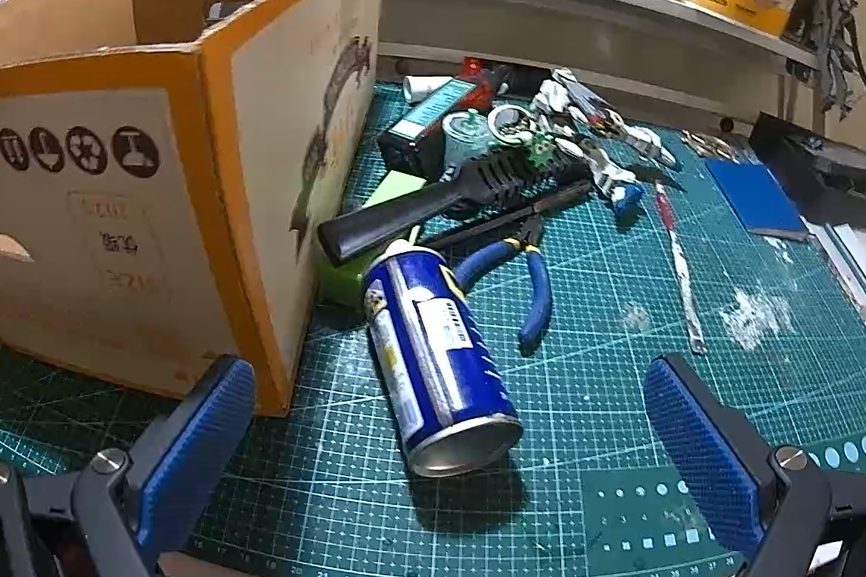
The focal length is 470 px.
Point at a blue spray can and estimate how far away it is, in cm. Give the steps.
Location: (437, 348)
Edges: (382, 374), (484, 342)
Apparent size = sqrt((484 - 382)^2 + (374 - 342)^2) = 107 px
Physical size: about 4.1 cm
Depth = focal length * physical size / apparent size = 470 * 4.1 / 107 = 18.0 cm
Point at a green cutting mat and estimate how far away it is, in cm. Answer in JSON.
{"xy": [604, 439], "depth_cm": 19.0}
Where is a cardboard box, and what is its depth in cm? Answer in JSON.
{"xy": [96, 188], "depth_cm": 10.2}
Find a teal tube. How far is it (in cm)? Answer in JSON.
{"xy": [429, 112], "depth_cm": 32.1}
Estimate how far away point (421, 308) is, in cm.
18.4
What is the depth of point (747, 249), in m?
0.32
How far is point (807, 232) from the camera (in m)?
0.35
